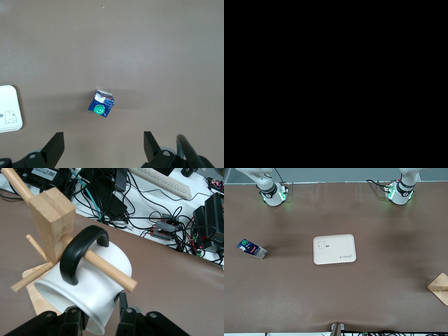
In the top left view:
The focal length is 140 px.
gripper has to go right for the milk at pixel <101, 103>? Answer yes or no.
Answer:
No
Along the gripper's forward direction, how far do the fingertips have left to the milk at pixel <101, 103> in centimeters? No need to be exact. Don't use digits.
Answer:
Twenty-eight centimetres
